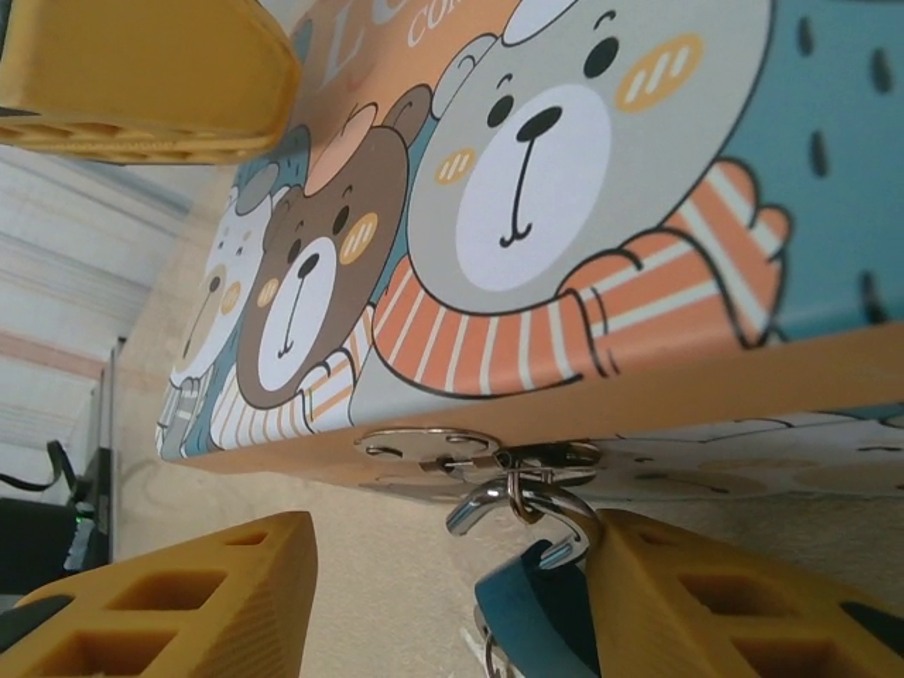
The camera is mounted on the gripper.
In the hand cam, gripper up or down to aim squarely at the teal padlock located at (534,625)?
down

how do i move the hand so it points straight at the tin located at (593,212), left/right and up/down
In m, please.
0.012 metres right and 0.061 metres up

left or right of the jaws: the teal padlock located at (534,625)
right

